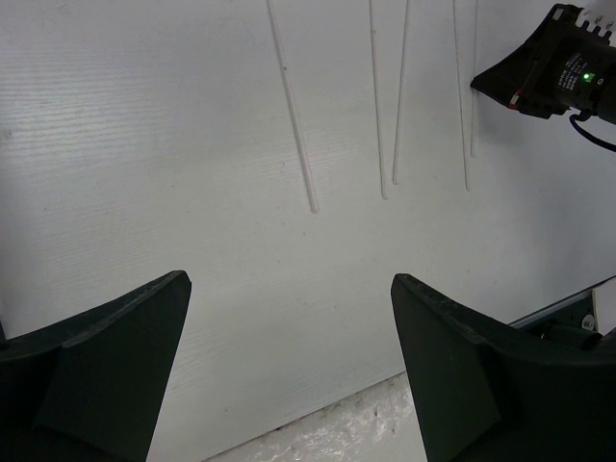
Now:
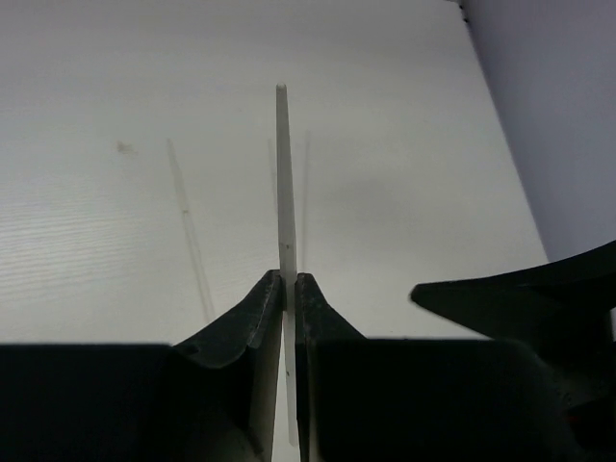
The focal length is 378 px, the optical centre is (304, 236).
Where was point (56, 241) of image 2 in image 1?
[160, 92]
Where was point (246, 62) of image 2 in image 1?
out of view
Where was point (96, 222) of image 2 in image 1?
[197, 75]
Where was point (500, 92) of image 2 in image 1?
out of view
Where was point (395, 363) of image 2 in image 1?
on the gripper
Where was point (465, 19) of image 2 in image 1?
out of view
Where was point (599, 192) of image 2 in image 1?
out of view
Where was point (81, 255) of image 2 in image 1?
[185, 110]
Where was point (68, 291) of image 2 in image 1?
[176, 146]
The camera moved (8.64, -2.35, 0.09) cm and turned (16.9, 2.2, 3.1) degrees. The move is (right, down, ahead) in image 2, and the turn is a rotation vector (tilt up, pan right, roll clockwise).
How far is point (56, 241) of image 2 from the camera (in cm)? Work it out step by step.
In image 1: (160, 92)
Lens distortion: small
With the camera's turn undone = (160, 92) rotated by (-16.9, -2.2, -3.1) degrees = (148, 216)
Disparity in x = 148 - 56 = 92 px
Pixels from centre = 148 - 304 = -156 px
Depth = (focal length × move right - pixels from centre × move ahead) / disparity = (378 × 8.64 - (-156) × 0.09) / 92 = (3265.92 - (-14.04)) / 92 = 3279.96 / 92 = 35.7 cm
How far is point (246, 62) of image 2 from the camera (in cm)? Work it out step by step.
In image 1: out of view, so can't triangulate
Depth ≈ 47.9 cm
